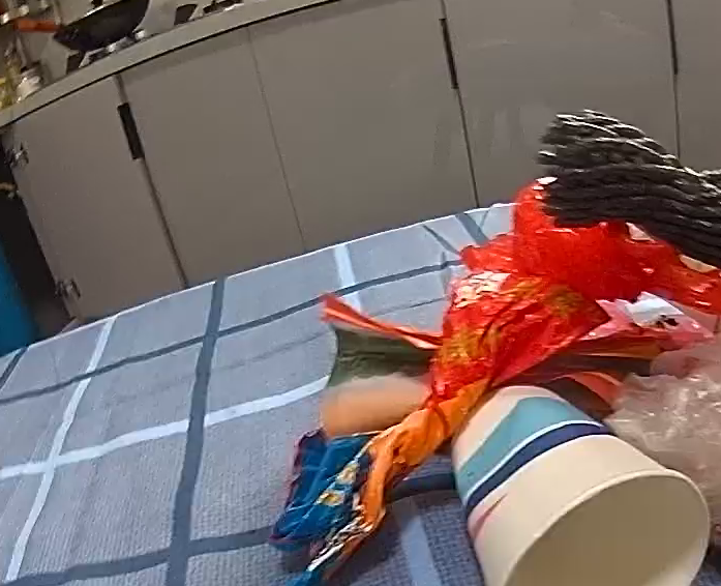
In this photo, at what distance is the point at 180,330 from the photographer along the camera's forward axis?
18.88 inches

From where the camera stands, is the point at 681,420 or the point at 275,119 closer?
the point at 681,420

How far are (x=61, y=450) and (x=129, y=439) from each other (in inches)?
2.20

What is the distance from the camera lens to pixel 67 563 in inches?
10.76

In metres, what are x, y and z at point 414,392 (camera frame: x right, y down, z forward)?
(0.023, 0.042, 0.266)

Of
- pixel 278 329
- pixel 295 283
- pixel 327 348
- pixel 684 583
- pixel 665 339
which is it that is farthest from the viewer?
pixel 295 283

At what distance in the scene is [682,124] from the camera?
43.76 inches

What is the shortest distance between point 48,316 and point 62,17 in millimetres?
1129

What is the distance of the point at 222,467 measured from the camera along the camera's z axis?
312 mm

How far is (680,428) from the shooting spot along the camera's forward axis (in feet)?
0.54

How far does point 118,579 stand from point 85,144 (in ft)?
5.16

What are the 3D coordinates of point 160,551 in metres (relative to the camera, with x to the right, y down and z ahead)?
(-0.095, 0.113, 0.266)

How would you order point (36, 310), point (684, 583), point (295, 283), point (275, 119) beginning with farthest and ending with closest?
point (36, 310) > point (275, 119) > point (295, 283) > point (684, 583)

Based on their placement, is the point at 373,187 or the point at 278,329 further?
the point at 373,187

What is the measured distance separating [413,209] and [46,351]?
984 millimetres

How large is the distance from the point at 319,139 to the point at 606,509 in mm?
1311

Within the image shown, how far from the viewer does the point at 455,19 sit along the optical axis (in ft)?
3.86

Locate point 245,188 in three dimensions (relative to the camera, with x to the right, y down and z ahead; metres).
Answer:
(-0.276, -0.255, 1.513)

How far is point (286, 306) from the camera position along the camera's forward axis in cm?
46.1

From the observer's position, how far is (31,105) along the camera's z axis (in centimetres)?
158.6

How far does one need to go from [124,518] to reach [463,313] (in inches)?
7.81

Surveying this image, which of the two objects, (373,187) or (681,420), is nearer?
(681,420)

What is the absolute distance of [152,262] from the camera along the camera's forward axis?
67.10 inches
